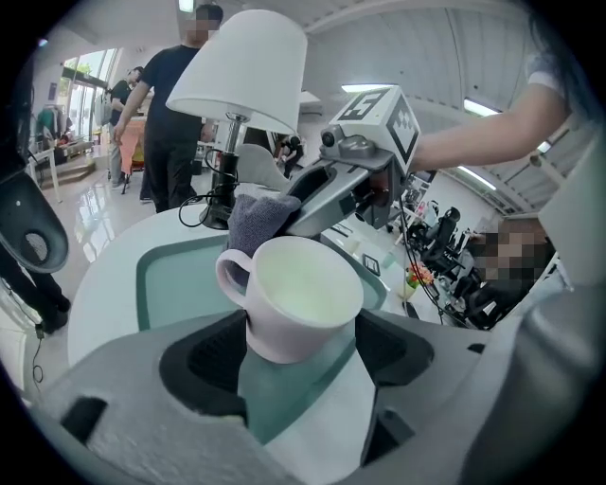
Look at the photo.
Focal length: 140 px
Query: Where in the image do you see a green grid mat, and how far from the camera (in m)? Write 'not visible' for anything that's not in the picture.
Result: not visible
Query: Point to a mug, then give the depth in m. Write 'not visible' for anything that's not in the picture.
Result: (304, 290), 0.098m
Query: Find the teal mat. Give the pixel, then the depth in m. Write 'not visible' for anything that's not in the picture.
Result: (174, 276), 0.145m
